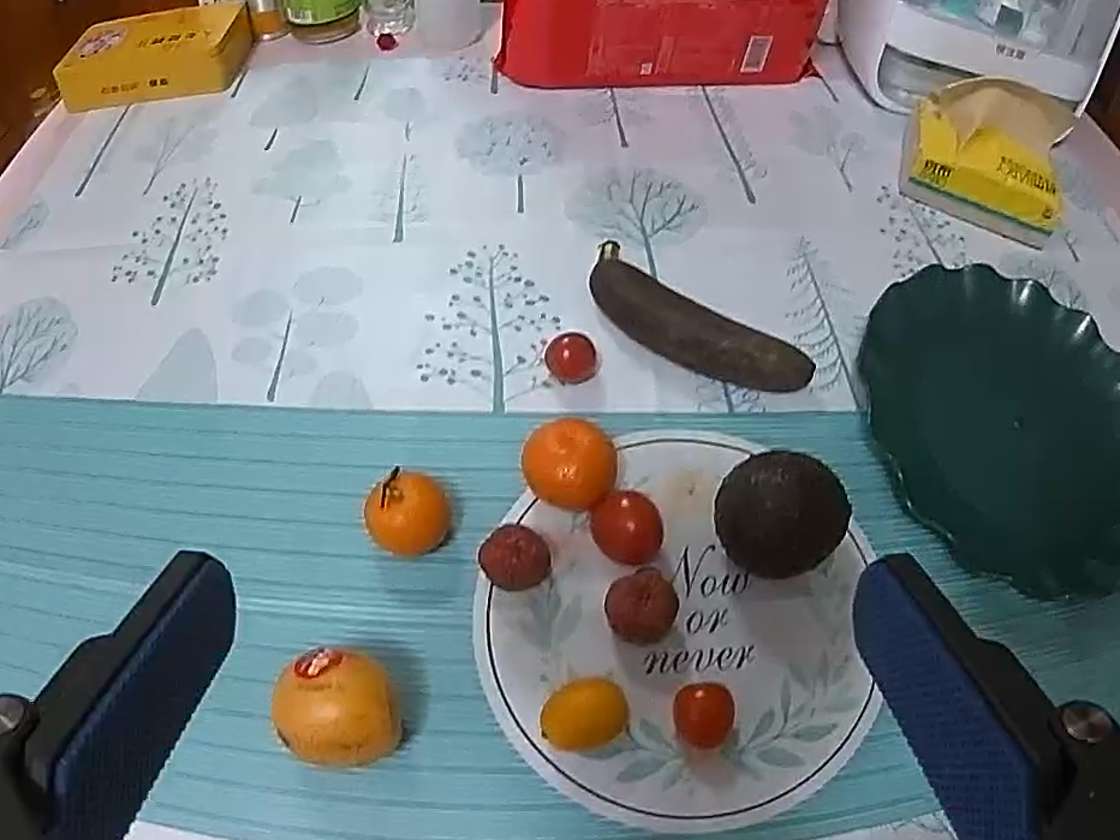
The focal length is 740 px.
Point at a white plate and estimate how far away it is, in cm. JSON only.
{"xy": [792, 751], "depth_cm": 27.6}
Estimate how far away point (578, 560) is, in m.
0.334
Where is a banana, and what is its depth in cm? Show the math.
Position in the image: (697, 335)
Edge pixels: (590, 271), (795, 391)
Span in the image = sqrt((795 - 590)^2 + (391 - 271)^2) = 238 px
Actual span: about 13.4 cm
Distance from the camera = focal length * actual span / span in the image = 740 * 13.4 / 238 = 41.7 cm
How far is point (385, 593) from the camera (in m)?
0.321
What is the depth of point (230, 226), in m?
0.471
